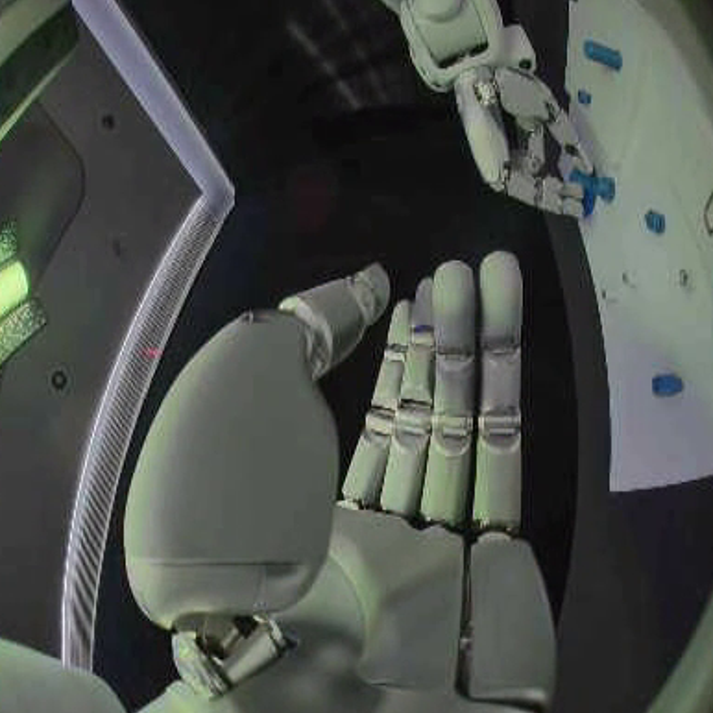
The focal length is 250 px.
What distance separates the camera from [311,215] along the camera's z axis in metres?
1.008

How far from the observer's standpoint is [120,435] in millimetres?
900

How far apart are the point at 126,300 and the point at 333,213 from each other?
1.191m

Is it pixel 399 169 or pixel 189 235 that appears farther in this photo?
pixel 189 235

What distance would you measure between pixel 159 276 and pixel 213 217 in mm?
479

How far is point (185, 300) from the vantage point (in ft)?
4.243

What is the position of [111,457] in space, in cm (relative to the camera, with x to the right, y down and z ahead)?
(-123.3, 41.4, 84.4)

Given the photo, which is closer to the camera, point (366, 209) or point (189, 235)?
point (366, 209)

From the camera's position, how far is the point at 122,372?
950 mm

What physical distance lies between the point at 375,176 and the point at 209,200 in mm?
1170

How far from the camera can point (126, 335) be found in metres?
1.017

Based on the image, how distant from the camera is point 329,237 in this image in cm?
92.0

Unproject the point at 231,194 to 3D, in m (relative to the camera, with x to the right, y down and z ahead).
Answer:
(-0.860, -0.925, 1.490)

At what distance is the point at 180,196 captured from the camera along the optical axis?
3.962ft

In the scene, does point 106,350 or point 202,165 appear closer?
point 106,350

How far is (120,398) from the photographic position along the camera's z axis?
92.7 cm

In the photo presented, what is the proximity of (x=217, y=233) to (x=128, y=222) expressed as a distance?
58.3cm

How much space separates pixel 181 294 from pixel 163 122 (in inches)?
33.34

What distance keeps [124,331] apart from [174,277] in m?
0.394

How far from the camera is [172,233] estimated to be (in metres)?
1.218

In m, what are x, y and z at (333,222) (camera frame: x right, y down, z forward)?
(-0.086, -0.423, 0.933)
